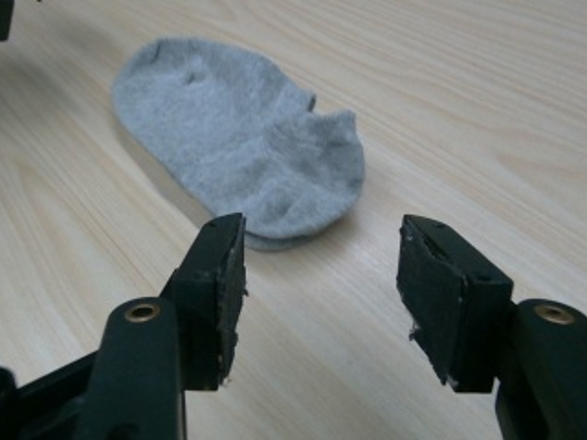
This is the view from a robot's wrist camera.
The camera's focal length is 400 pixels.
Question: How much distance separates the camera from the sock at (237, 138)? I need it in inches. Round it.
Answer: 8 inches

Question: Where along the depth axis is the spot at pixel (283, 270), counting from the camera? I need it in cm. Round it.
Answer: 17 centimeters

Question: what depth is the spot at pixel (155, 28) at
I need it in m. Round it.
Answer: 0.29 meters

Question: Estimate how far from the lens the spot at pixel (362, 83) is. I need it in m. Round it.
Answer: 0.24 meters

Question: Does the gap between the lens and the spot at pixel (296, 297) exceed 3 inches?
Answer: yep

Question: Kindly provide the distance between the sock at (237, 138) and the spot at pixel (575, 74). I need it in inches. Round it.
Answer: 8 inches

